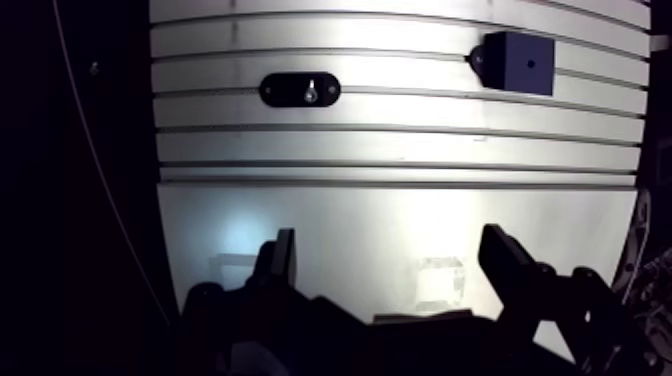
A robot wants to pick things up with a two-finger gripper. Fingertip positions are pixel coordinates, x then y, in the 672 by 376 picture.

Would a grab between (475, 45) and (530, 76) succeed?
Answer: No

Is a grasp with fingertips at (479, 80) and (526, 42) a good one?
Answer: No

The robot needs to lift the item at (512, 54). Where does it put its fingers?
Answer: [[511, 96], [514, 28]]

